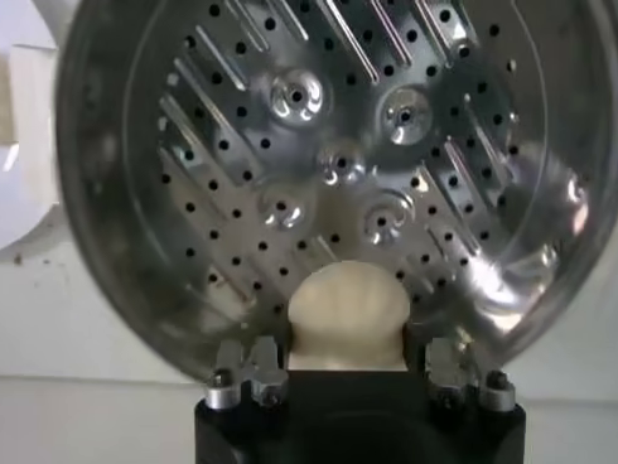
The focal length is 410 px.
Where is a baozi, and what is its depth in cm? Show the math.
Pixel: (346, 315)
Endpoints: (288, 314), (409, 314)
Size in the image = 409 - 288 = 121 px
Physical size: about 6.8 cm
Distance from the camera = focal length * physical size / size in the image = 410 * 6.8 / 121 = 23.0 cm
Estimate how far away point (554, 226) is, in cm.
26.4
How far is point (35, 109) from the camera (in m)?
0.213
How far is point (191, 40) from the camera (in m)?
0.251
